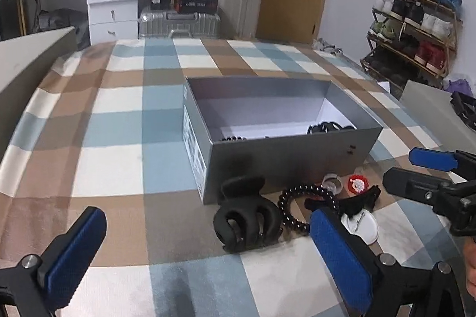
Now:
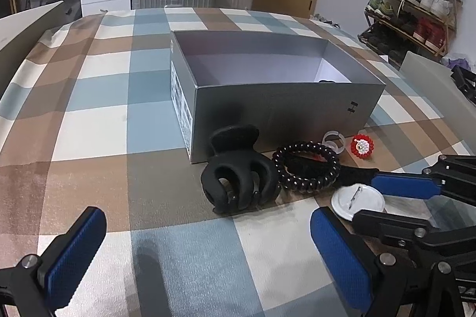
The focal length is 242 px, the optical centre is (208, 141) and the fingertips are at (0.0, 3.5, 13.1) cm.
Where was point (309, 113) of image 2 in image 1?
[311, 159]
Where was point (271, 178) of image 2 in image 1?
[275, 220]
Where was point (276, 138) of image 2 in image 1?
[281, 179]
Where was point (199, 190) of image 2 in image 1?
[210, 230]
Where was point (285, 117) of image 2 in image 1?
[289, 163]
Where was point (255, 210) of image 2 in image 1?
[260, 247]
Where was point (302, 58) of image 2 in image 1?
[306, 99]
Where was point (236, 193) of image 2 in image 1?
[244, 234]
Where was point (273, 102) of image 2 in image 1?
[279, 152]
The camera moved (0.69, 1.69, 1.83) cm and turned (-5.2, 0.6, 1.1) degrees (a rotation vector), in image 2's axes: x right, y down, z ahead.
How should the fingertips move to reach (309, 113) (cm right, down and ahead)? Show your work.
In image 1: (311, 159)
Lens distortion: too large to triangulate
Estimated depth ≈ 17.1 cm
Right of the camera ≈ 7.7 cm
Down from the camera ≈ -2.1 cm
Offset = (right, down, depth) - fingertips = (7.7, -2.1, 17.1) - (0.0, 3.5, 13.1) = (7.7, -5.6, 4.0) cm
Between the fingers? no
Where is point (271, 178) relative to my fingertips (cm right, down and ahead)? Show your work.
In image 1: (275, 220)
Lens distortion: too large to triangulate
Estimated depth ≈ 13.7 cm
Right of the camera = (x - centre x) · depth / focal length = (271 - 208) · 13.7 / 242 = 3.6 cm
Down from the camera = (y - centre y) · depth / focal length = (178 - 141) · 13.7 / 242 = 2.1 cm
Offset = (right, down, depth) - fingertips = (3.6, 2.1, 13.7) - (0.0, 3.5, 13.1) = (3.6, -1.4, 0.6) cm
Between the fingers? maybe
